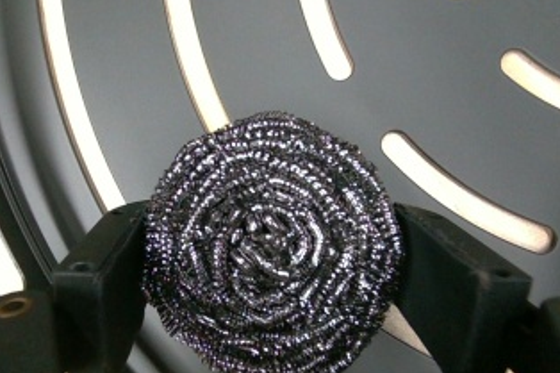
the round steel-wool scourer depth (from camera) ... 0.08 m
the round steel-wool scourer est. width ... 0.05 m
